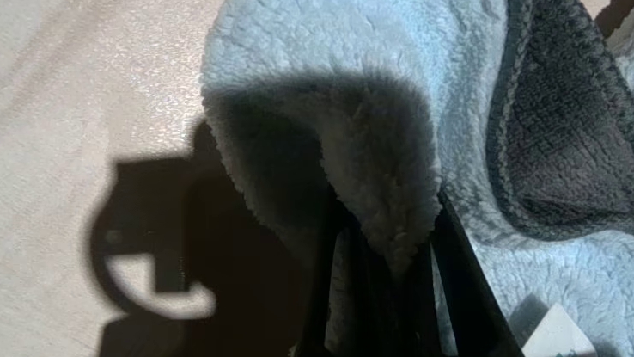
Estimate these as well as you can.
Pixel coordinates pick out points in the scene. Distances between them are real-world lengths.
Prompt: What's the spatial distance between the spot at pixel (620, 232) and the spot at pixel (143, 56)? Tell me briefly.
Response: About 5.1 inches, straight-line.

Prompt: Tell me the distance from the viewpoint to the spot at pixel (18, 276). Tell me briefly.
Response: Approximately 5.5 inches.

Prompt: Estimate the true distance between the spot at pixel (542, 131) and the spot at pixel (543, 58). Tell me briefly.
Response: Around 0.7 inches.

Prompt: Please compute the straight-line distance between the spot at pixel (556, 33) and the spot at pixel (314, 190). Tell me briefly.
Response: About 2.7 inches, straight-line.

